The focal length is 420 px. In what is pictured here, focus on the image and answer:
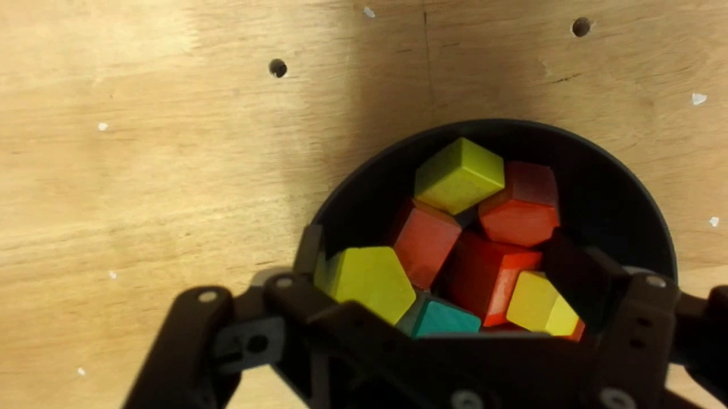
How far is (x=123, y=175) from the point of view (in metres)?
0.237

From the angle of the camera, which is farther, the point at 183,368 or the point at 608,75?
the point at 608,75

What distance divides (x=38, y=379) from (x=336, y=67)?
0.901 ft

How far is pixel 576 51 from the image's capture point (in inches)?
8.61

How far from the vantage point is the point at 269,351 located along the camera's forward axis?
0.379 feet

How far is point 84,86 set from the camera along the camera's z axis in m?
0.224

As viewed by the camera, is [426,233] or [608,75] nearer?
[426,233]

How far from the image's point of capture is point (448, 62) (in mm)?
220

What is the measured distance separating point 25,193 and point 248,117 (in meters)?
0.138

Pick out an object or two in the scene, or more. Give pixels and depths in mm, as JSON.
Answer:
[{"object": "green block", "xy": [449, 320], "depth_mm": 196}, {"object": "yellow block", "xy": [372, 281], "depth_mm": 181}, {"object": "blocks", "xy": [424, 245], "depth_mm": 199}]

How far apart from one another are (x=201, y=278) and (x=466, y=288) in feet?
0.510

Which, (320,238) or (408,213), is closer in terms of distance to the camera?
(320,238)

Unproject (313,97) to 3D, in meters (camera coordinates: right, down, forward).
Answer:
(-0.028, -0.059, 0.225)

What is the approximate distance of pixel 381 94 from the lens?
225 mm

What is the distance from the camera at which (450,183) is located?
19.0 centimetres

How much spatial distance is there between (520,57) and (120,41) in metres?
0.210

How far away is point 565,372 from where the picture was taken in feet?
0.278

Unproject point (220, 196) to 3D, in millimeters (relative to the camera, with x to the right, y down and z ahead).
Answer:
(-83, -6, 239)
